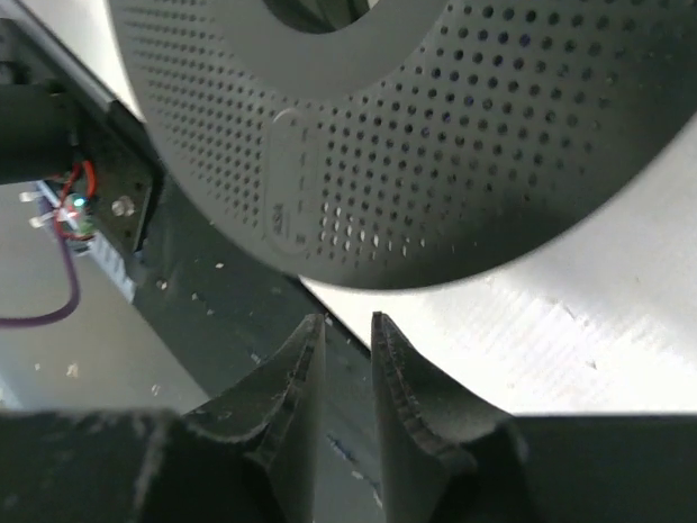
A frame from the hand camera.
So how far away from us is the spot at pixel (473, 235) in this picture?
It's 11.7 centimetres away.

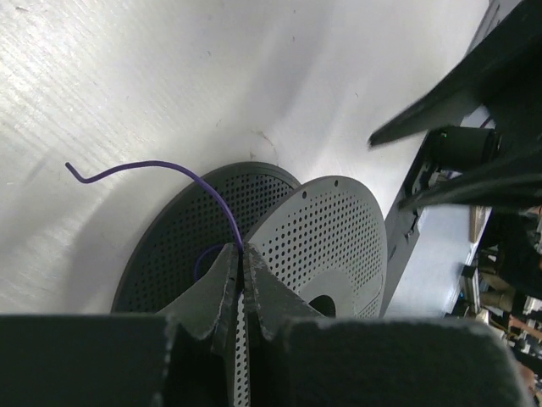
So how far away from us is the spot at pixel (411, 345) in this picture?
It's 3.2 centimetres away.

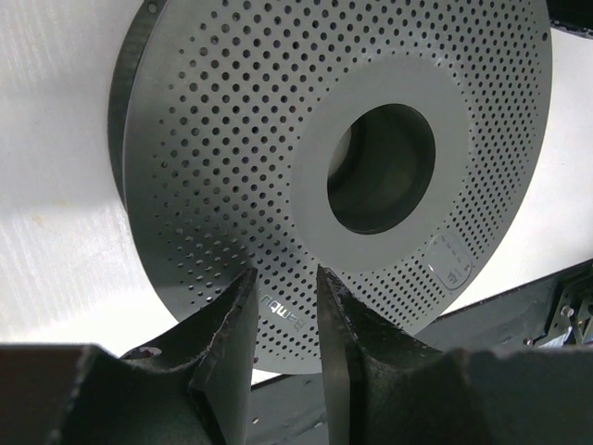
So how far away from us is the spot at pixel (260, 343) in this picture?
It's 17.1 centimetres away.

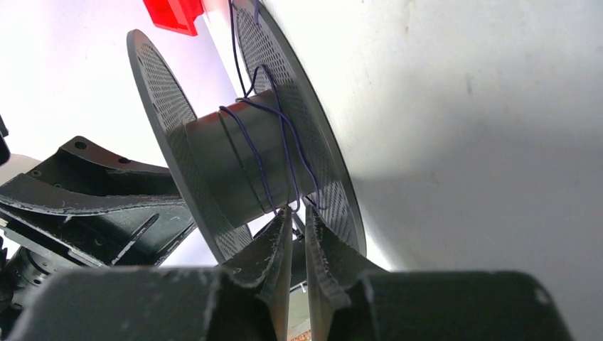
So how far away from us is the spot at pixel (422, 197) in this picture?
It's 9.6 centimetres away.

